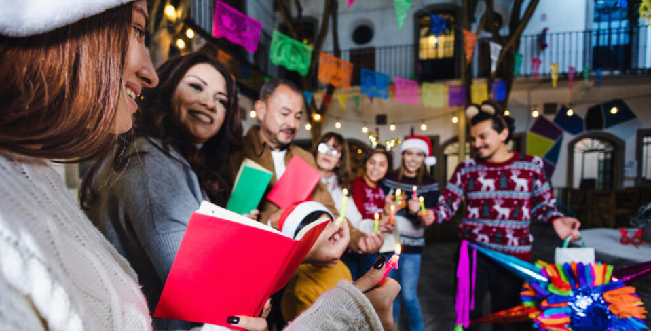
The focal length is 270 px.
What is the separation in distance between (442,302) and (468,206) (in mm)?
1694

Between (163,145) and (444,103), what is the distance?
28.5ft

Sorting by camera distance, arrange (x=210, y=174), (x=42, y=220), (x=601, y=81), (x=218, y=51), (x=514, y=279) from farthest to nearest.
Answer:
(x=601, y=81), (x=218, y=51), (x=514, y=279), (x=210, y=174), (x=42, y=220)

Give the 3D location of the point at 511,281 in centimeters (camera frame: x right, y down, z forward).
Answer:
(136, 85, 197)

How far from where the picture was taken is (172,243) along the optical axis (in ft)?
2.73

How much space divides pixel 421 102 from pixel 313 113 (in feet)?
12.3

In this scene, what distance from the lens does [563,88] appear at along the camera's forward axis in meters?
7.86

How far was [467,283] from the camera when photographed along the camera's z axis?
6.66 ft

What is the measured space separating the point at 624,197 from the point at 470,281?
7.45 m

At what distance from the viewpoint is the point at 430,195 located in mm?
2949

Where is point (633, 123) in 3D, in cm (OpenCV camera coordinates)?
(872, -120, 761)

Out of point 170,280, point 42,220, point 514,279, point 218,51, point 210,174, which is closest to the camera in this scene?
point 42,220

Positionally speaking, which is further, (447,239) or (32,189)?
(447,239)

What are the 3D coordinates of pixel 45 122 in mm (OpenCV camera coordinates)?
(-452, -69, 433)

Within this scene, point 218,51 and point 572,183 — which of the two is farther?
point 572,183

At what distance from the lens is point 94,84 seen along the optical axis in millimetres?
469

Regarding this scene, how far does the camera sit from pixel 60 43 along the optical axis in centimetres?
42

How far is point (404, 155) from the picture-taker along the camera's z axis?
3150 mm

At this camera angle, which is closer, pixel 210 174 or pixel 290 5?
pixel 210 174

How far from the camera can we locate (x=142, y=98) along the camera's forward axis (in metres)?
0.88

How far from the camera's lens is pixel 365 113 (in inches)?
350

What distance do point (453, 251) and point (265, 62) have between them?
763 cm

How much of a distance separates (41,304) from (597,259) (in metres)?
2.44
